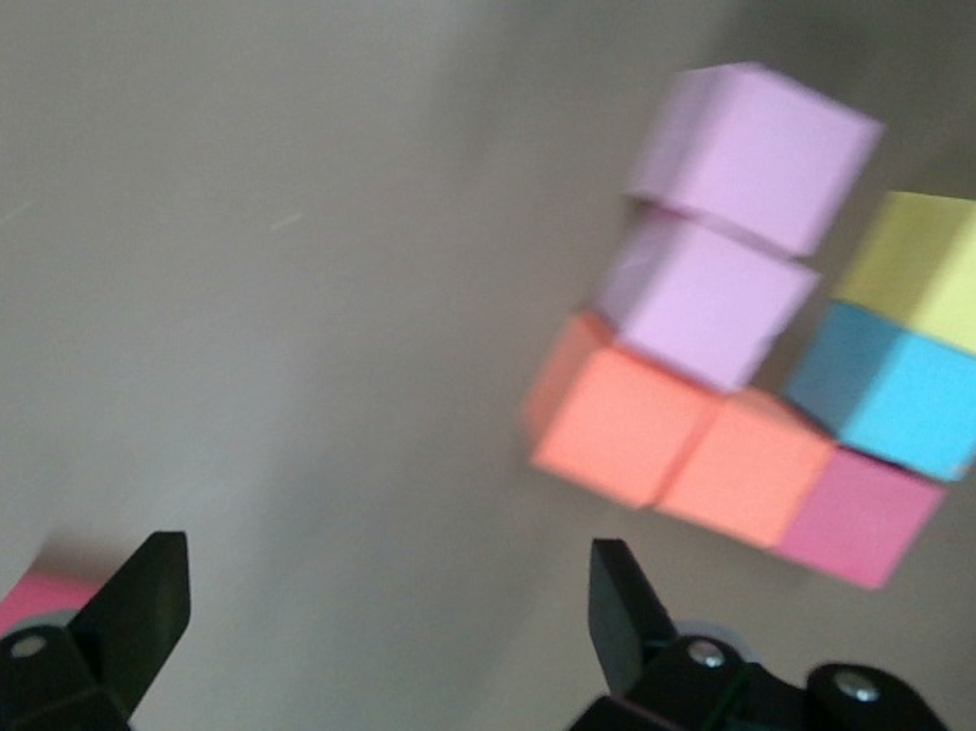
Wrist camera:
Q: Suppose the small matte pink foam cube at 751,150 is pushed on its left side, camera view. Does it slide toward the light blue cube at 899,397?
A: Yes.
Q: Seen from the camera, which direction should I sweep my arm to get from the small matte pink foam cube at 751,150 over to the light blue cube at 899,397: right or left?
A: Right.
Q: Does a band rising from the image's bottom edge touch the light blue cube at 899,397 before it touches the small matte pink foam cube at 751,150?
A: Yes.
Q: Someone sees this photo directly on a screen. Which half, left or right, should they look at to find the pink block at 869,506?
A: Right.
